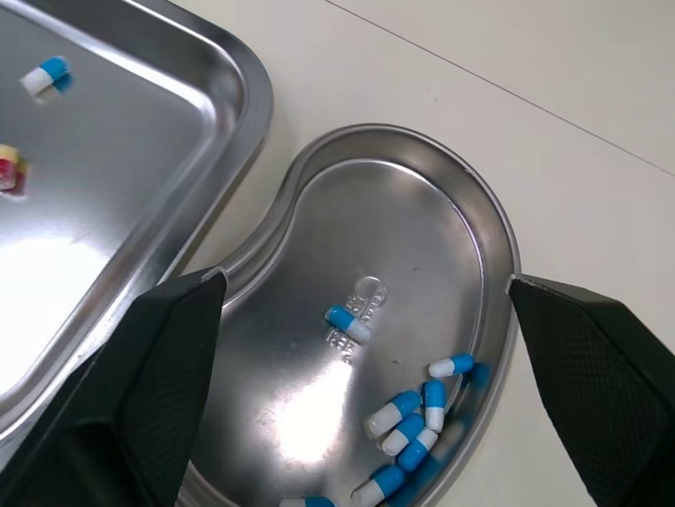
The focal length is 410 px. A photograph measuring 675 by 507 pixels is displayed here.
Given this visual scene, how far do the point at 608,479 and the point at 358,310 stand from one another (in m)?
0.117

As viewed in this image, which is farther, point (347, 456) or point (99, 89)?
point (99, 89)

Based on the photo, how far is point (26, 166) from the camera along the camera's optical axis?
17.1 cm

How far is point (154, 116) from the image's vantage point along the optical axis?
19.8cm

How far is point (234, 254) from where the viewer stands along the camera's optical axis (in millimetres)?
153

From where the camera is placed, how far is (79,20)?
0.202m

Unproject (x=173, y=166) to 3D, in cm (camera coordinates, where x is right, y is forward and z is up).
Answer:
(-7.5, 18.8, 4.2)

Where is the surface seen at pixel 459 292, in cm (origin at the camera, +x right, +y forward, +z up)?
(5.8, 19.1, -1.6)

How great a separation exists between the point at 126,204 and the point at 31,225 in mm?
35

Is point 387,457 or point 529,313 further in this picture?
point 387,457

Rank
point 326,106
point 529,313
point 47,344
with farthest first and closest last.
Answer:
point 326,106
point 47,344
point 529,313

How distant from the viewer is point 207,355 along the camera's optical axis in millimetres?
86

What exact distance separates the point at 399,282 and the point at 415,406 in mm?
54

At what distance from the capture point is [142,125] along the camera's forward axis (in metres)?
0.194

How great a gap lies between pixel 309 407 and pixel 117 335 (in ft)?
0.346

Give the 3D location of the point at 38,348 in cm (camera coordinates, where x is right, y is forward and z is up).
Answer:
(-10.3, 14.2, -3.1)

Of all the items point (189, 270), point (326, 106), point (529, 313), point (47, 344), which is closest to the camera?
point (529, 313)

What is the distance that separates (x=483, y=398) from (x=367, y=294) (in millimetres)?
63

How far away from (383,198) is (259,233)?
0.070 m

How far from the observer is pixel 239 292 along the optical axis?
0.166 metres

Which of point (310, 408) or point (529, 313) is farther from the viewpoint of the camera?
point (310, 408)

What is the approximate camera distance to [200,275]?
0.091 m

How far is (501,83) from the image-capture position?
0.912 ft
